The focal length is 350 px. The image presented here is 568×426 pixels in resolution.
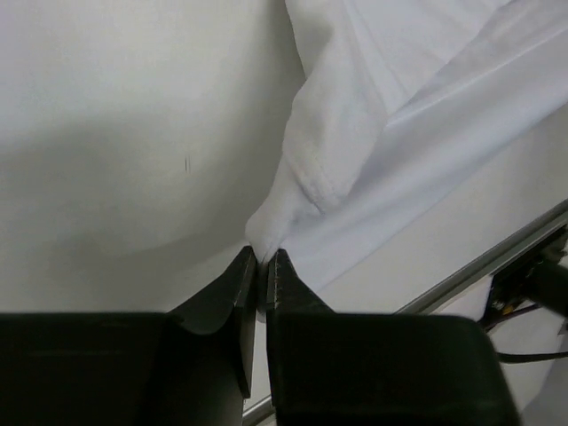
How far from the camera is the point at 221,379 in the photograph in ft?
0.193

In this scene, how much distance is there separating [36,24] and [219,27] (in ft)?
0.226

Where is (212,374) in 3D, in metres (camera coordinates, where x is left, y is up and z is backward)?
(0.010, -0.025, -0.054)

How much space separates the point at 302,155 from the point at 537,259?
441 millimetres

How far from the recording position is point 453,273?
0.369 meters

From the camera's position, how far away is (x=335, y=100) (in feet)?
0.551

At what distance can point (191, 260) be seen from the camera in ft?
0.628

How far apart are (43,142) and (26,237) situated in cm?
4.1

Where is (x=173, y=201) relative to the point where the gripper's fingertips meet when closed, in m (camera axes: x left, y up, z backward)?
(0.046, 0.024, -0.023)

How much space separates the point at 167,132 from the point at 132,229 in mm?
49

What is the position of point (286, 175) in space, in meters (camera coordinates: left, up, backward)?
(-0.004, 0.020, -0.167)

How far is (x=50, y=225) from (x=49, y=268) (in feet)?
0.068

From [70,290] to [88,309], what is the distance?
1.4 cm

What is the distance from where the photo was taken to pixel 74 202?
0.490 feet

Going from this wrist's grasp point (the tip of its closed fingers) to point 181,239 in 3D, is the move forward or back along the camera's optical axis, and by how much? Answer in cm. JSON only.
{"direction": "forward", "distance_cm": 3.3}

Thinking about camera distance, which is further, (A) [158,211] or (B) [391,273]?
(B) [391,273]

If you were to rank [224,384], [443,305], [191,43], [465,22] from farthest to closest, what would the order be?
[443,305] > [465,22] > [191,43] > [224,384]

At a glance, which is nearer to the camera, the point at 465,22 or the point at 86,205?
the point at 86,205

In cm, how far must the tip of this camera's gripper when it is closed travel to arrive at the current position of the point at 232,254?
5.9

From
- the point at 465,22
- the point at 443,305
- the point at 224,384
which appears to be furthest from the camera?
the point at 443,305

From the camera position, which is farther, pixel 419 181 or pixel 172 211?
pixel 419 181

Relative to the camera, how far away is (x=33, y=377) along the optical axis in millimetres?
30

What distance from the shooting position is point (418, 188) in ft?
0.720

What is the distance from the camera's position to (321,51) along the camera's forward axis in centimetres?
16.3

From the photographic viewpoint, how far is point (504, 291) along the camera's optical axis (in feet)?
1.434

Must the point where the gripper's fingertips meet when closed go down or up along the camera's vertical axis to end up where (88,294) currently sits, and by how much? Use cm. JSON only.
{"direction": "down", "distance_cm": 2.1}

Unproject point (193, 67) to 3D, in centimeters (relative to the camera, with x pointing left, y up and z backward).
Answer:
(3.7, 6.6, -15.4)
